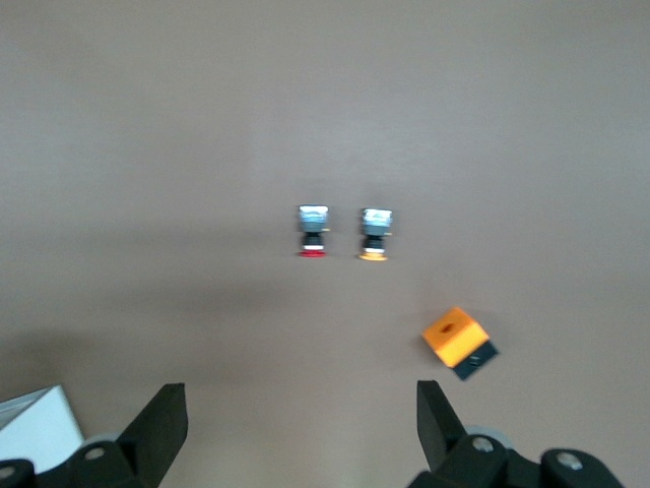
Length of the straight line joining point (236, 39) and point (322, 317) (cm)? It comes to 42.9 cm.
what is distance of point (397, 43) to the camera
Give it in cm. Close to 56.3 cm.
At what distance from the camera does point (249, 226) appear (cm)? 59.5 cm from the camera.
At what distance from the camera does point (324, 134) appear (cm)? It's roughly 57.9 cm from the lens.
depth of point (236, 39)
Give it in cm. It's about 55.1 cm away.
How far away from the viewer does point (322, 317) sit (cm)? 62.3 cm from the camera.
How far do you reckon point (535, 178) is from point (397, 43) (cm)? Around 29.3 cm, point to point.
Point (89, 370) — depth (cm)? Maybe 61.6 cm.
